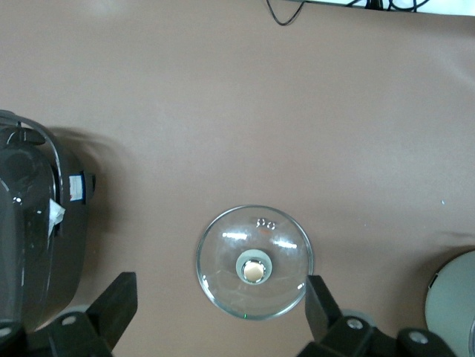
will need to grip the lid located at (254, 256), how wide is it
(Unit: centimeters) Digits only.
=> 24.0
